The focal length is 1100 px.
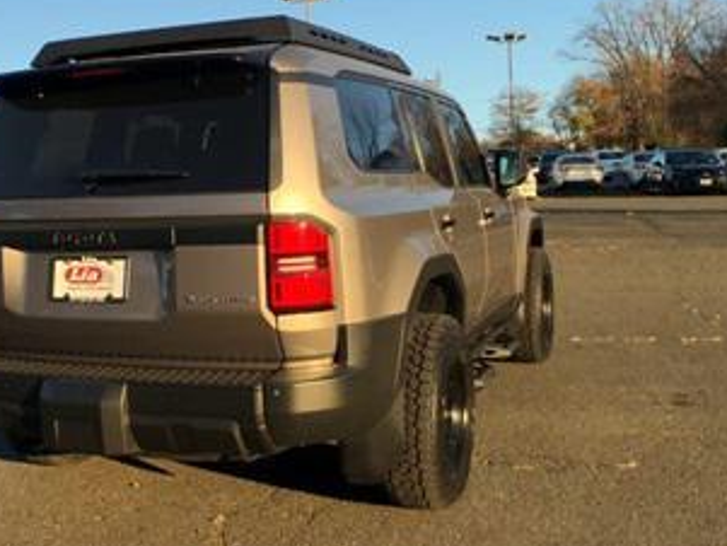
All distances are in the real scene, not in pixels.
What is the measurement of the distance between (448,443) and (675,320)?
5852mm

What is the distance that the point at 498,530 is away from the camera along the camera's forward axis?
14.8 ft

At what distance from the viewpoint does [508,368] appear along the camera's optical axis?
309 inches

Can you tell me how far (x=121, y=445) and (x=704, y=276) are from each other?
10510 mm

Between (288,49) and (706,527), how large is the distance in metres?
2.50

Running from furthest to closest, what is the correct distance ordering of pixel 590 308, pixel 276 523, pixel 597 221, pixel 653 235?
pixel 597 221 → pixel 653 235 → pixel 590 308 → pixel 276 523

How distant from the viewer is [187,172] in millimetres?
3968

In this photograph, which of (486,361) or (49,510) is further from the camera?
(486,361)

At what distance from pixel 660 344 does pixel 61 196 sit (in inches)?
233

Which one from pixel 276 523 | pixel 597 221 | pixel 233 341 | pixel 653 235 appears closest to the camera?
pixel 233 341

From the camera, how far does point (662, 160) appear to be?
39.7 metres

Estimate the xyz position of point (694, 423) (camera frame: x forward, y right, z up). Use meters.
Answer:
(6.24, 1.78, -0.82)

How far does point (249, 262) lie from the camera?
12.5 ft

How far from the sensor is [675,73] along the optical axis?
79.1 meters

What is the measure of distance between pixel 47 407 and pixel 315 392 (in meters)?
1.01

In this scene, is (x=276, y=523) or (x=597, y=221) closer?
(x=276, y=523)

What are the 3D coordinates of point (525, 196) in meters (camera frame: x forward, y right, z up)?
(7.62, 1.08, 0.51)

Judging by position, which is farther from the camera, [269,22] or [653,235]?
[653,235]

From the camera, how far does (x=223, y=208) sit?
12.6 ft

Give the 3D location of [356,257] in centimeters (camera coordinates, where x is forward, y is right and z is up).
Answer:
(398, -3, 6)

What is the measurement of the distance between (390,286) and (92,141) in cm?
127

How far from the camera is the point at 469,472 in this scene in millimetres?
5156

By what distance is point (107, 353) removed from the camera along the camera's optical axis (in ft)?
13.3
